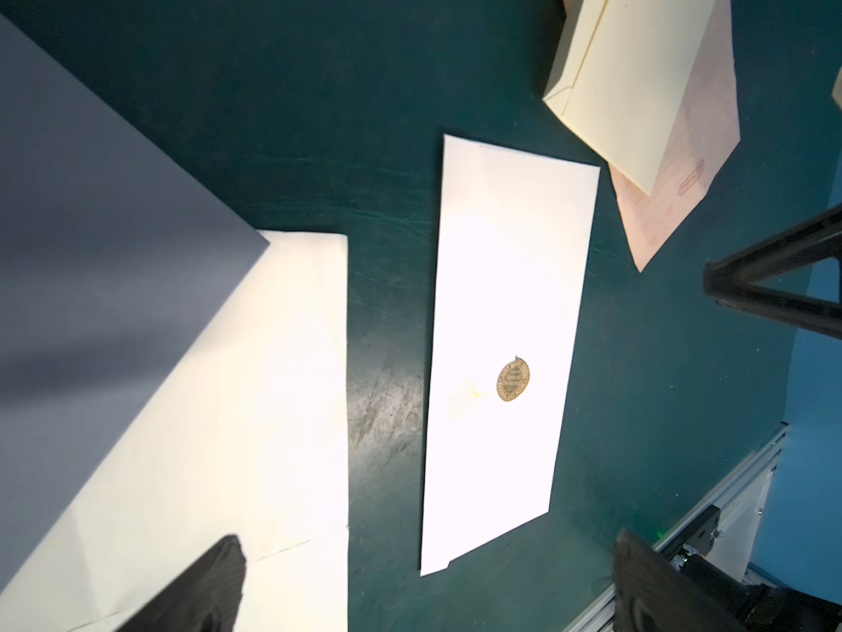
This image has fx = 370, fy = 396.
How far is the pale sheet near x=517, y=198 displaced sideways from the gripper fingers?
The arm's lateral step to align the jaws with the pale sheet near x=517, y=198 is 0.045 meters to the right.
How far past the fingertips, in the pointing direction, is the pale sheet near x=517, y=198?
Only counting the approach direction, the pale sheet near x=517, y=198 is forward of the fingertip plane by 0.129 meters.
Forward distance along the tool axis, fingertips to the envelope near x=637, y=20?
The approach-axis offset between the TCP and the envelope near x=637, y=20 is 0.181 meters.
How should I move, left or right, to get my gripper in line with the gold seal?
With respect to the fingers, the gold seal is located on the right.
L/R offset to the envelope near x=637, y=20 from the tips?
The lateral offset of the envelope near x=637, y=20 from the gripper fingertips is 0.111 meters to the right.
Vertically, in the tool's frame, how far is it from the tool tip's line to the pale sheet near x=517, y=198?
From the hand camera's perspective, the pale sheet near x=517, y=198 is offset from the gripper centerline by 0.059 meters up.
how far do I still have to push forward to be even with the gold seal
Ignoring sideways offset, the gold seal is ahead of the fingertips along the tool axis by 0.117 meters.
